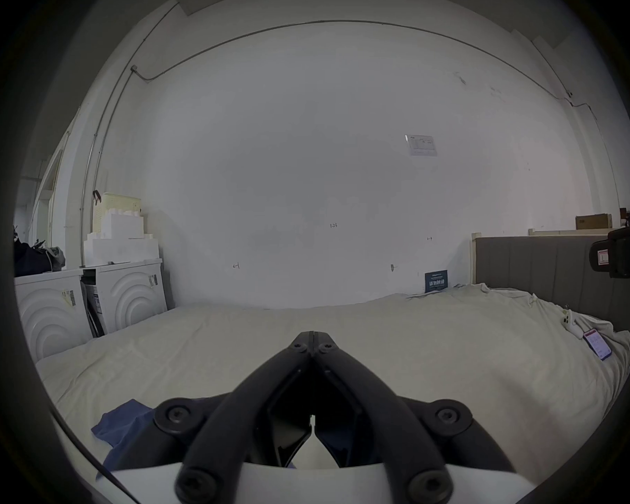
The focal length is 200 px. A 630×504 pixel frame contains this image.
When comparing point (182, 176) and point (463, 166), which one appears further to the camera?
point (182, 176)

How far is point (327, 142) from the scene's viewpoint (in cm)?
112.7

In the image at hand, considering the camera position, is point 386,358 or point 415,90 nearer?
point 386,358

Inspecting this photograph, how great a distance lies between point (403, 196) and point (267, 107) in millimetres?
1132

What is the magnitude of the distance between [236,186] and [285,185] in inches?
13.27

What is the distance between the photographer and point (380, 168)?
1.11 metres

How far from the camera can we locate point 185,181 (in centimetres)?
121.4

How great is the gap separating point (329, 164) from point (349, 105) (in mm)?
491

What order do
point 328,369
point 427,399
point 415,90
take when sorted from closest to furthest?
1. point 328,369
2. point 427,399
3. point 415,90

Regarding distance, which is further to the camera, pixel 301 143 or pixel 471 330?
pixel 301 143

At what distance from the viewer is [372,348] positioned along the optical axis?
567mm

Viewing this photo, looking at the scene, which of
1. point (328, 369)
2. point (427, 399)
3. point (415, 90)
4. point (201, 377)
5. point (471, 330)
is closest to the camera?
point (328, 369)

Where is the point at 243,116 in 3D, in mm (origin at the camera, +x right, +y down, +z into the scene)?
(-522, -988, 1157)

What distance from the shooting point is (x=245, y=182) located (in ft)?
3.87

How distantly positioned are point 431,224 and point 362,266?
51.9cm

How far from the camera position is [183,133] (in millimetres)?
1197

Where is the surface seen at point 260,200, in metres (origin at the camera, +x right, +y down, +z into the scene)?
(-0.341, -0.325, 1.176)

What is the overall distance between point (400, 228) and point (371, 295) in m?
0.45

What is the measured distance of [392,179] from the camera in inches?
43.55

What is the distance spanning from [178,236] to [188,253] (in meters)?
0.16

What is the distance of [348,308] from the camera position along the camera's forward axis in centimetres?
99.4

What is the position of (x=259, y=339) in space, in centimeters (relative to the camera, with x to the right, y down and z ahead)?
(-21.3, 33.9, 69.0)

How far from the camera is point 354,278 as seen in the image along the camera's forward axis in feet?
3.76
